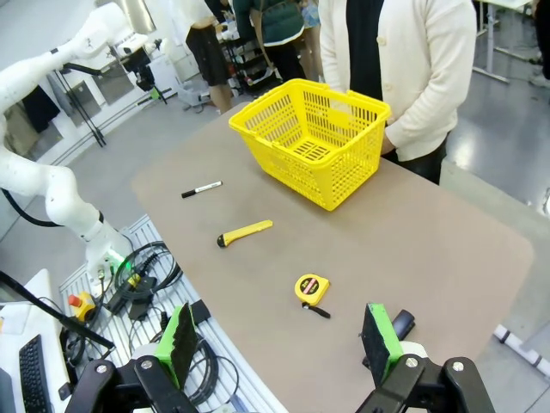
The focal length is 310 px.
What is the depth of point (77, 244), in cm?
251.0
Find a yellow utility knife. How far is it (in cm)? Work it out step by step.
Pixel: (226, 238)
Edges: (217, 243), (269, 220)
Size in the image = √((269 - 217)² + (243 - 220)²) = 57 px
Physical size ≈ 14.1 cm
Distance from the camera = focal length · physical size / size in the image = 310 · 14.1 / 57 = 76.7 cm
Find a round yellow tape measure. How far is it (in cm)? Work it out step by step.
Pixel: (310, 288)
Edges: (312, 274), (312, 309)
Size in the image = 309 - 274 = 35 px
Physical size ≈ 7.2 cm
Distance from the camera = focal length · physical size / size in the image = 310 · 7.2 / 35 = 63.8 cm
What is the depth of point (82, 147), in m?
3.810
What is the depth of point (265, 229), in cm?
76.6
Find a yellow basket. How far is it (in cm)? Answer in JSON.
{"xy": [315, 137], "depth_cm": 92.3}
